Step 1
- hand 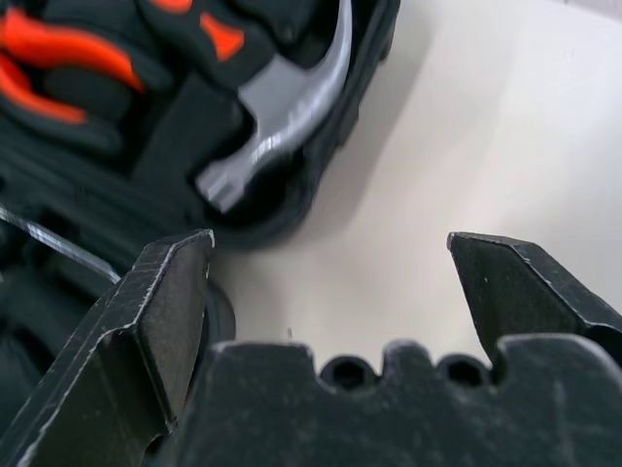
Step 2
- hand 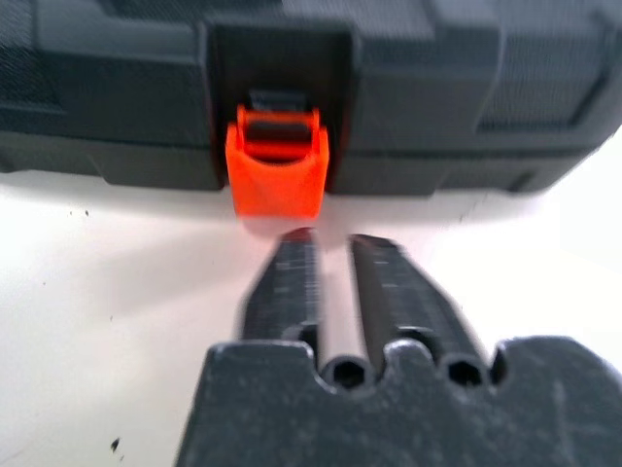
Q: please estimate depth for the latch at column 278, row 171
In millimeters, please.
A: 100 millimetres
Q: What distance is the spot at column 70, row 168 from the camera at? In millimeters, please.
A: 124 millimetres
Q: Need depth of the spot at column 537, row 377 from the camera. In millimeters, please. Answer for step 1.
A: 47 millimetres
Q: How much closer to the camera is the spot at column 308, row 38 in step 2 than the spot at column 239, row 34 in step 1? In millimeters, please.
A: 71 millimetres
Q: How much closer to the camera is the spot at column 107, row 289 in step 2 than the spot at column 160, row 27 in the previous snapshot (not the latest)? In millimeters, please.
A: 50 millimetres
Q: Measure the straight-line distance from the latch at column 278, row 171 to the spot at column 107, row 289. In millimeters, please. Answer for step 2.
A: 66 millimetres
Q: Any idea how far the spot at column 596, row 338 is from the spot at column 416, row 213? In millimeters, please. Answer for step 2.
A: 66 millimetres
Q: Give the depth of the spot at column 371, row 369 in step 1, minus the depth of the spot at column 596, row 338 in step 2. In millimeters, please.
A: -58 millimetres
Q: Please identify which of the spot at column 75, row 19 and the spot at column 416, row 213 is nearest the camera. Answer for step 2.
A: the spot at column 75, row 19
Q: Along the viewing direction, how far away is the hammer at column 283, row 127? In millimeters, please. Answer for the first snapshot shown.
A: 149 millimetres
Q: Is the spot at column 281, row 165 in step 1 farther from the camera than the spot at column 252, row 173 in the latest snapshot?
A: yes
